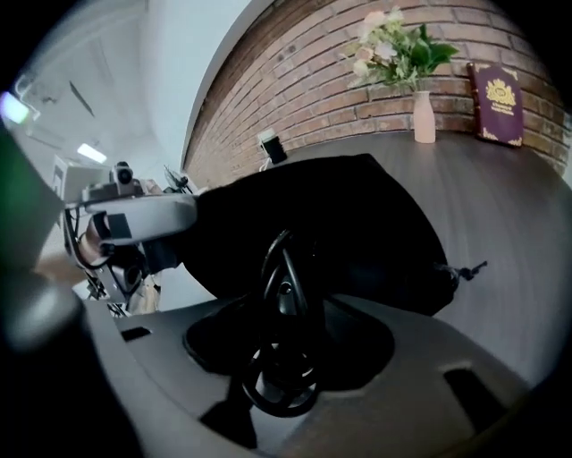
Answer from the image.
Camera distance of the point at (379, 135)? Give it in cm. 36.8 cm
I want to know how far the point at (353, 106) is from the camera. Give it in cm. 38.1 cm
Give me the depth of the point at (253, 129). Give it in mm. 784 mm
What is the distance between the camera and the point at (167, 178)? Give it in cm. 208.8 cm
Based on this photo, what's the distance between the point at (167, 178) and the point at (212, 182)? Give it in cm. 103.4 cm
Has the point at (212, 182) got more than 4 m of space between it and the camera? no
